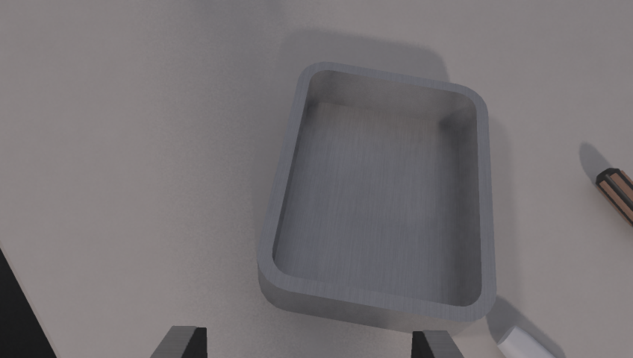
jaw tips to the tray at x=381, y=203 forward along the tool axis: 16.4 centimeters
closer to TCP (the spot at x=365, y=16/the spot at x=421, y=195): the spot at x=421, y=195
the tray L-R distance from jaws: right: 3.9 centimeters
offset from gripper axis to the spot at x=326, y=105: right: 0.9 centimeters, then up: 4.6 centimeters
